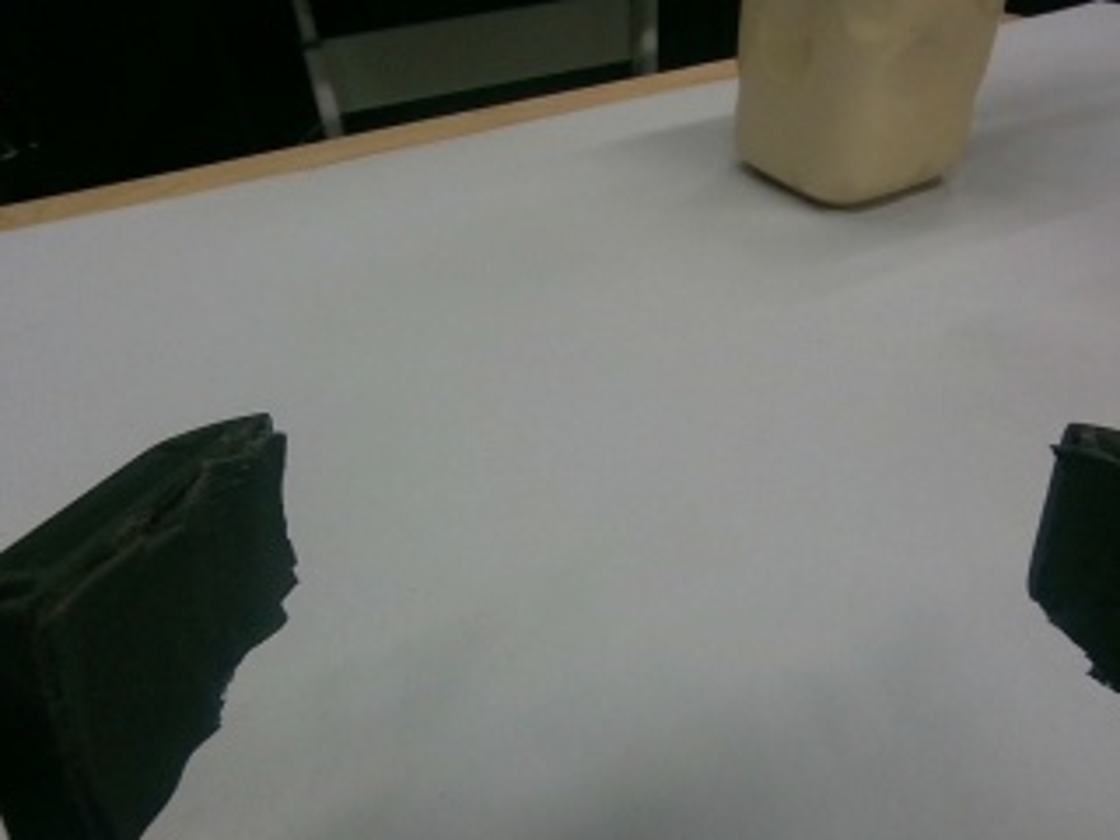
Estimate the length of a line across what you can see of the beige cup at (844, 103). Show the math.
Actual span ≈ 9.9 cm
Edges: (736, 103), (974, 103)
Span in the image = 974 − 736 = 238 px
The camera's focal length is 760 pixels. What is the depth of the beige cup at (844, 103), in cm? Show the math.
Depth = focal length × actual span / span in the image = 760 × 9.9 / 238 = 31.6 cm
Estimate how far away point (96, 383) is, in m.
0.258
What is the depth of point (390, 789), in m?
0.148
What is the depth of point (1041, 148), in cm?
37.1
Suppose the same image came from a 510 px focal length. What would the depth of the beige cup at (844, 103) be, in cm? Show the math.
Depth = focal length × actual span / span in the image = 510 × 9.9 / 238 = 21.2 cm
